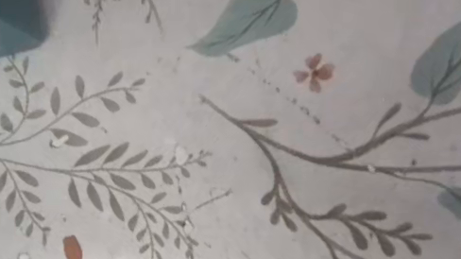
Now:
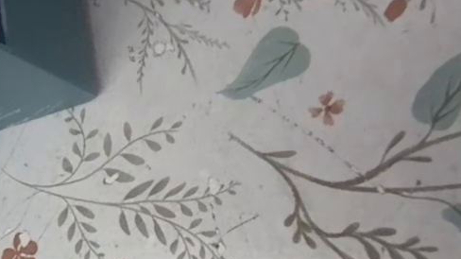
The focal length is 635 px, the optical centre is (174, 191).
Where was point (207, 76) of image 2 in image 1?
[175, 27]
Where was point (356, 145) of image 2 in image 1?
[346, 116]
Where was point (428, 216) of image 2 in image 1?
[422, 200]
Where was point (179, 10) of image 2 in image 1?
out of view
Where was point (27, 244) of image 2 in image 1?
out of view
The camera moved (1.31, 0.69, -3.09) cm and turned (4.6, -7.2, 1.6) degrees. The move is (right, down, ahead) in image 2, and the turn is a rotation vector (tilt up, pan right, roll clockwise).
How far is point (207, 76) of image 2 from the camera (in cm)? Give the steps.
Same point in image 1: (175, 27)
Lens distortion: small, but non-square pixels can throw off triangulation
Estimated depth ≈ 23.9 cm
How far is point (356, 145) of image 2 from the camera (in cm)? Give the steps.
Same point in image 1: (346, 116)
Lens distortion: small, but non-square pixels can throw off triangulation
Estimated depth ≈ 21.4 cm
